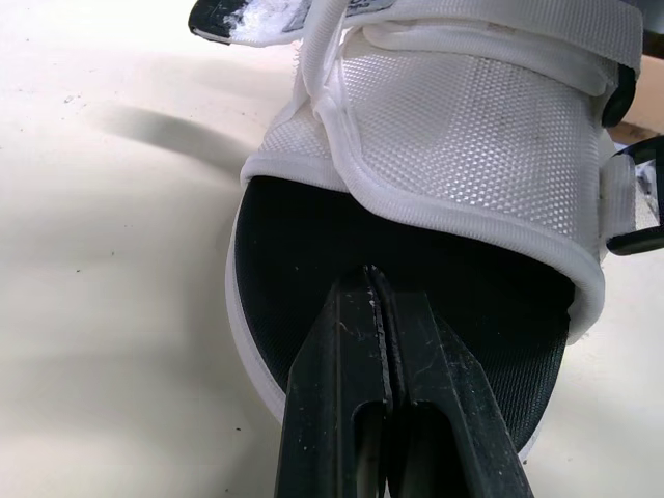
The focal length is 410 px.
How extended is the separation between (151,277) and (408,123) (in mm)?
81

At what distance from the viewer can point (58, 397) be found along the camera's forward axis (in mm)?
91

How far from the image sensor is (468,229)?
85 mm

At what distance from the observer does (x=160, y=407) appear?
0.093m

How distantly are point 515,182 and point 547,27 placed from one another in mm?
41

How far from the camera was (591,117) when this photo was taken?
4.40 inches

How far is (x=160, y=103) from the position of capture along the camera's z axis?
6.95 inches

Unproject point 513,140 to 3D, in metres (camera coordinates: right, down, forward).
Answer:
(0.043, -0.026, 0.098)

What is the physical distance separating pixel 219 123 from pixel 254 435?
5.06 inches

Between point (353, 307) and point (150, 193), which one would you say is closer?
point (353, 307)

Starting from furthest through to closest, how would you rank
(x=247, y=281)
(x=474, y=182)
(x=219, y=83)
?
(x=219, y=83) → (x=247, y=281) → (x=474, y=182)

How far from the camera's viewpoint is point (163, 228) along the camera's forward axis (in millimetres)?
129

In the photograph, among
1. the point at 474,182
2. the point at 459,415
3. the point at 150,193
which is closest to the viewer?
the point at 459,415

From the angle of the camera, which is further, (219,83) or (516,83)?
(219,83)

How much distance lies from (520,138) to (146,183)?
0.119 meters

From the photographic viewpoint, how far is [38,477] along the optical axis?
0.081m

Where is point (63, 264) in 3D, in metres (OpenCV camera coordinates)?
(-0.077, 0.004, 0.115)

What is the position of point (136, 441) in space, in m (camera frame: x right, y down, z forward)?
(-0.043, 0.042, 0.088)

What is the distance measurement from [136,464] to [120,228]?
71 millimetres

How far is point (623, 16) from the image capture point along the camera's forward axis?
9.6 cm

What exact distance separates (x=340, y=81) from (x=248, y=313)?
6.7 centimetres

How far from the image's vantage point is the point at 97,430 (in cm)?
8.8

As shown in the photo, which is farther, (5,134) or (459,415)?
(5,134)
